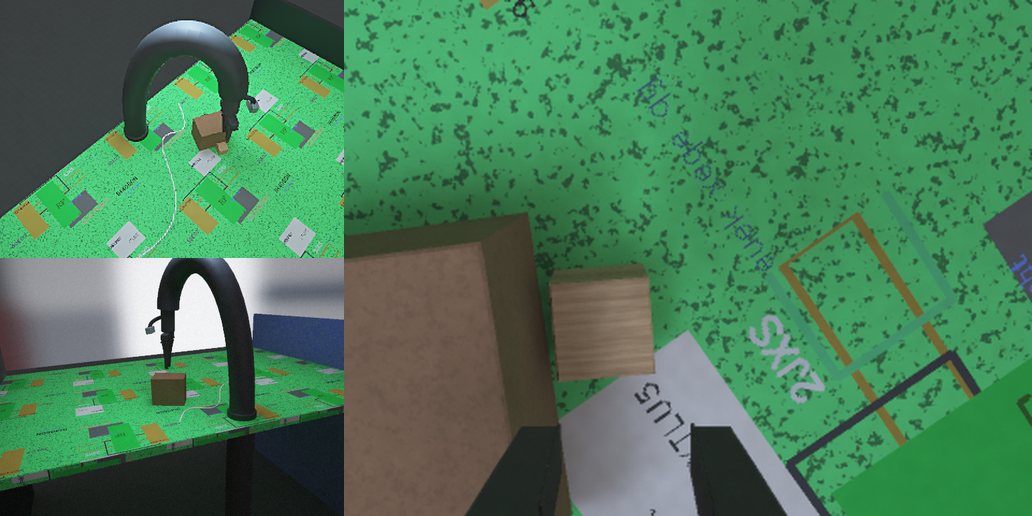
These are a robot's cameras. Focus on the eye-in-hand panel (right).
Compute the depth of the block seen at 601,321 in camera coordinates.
20.7 cm
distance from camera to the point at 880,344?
25.5 cm
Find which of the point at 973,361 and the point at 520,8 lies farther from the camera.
the point at 973,361
